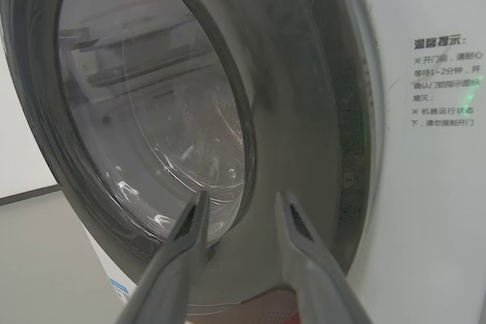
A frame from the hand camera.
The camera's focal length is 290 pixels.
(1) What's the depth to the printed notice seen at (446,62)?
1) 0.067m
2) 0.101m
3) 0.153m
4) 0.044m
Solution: 3
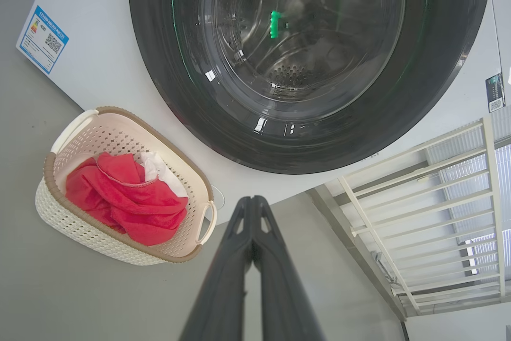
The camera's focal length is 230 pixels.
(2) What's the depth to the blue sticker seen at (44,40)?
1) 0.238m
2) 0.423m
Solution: 2
